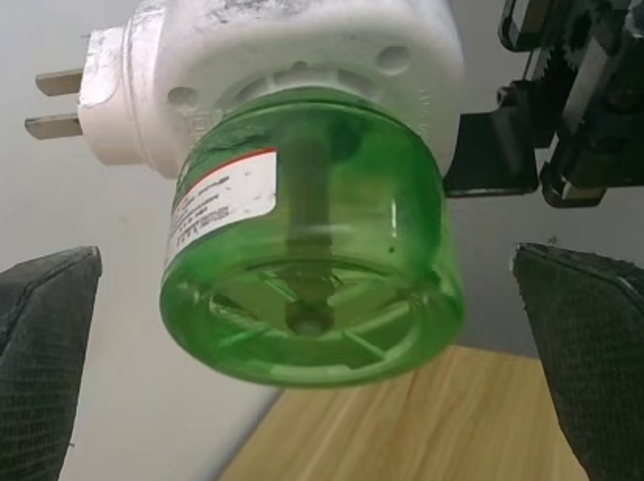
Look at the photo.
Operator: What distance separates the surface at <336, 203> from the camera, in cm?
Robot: About 8.4 centimeters from the camera.
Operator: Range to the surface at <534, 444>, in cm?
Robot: About 41.5 centimeters from the camera.
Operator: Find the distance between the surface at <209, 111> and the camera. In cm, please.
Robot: About 10.0 centimeters from the camera.
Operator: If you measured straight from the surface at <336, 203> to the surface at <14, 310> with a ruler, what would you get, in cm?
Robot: 4.3 centimeters or so.
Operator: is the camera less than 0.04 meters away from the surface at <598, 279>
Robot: no
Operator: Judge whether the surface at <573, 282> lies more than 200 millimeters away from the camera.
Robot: no
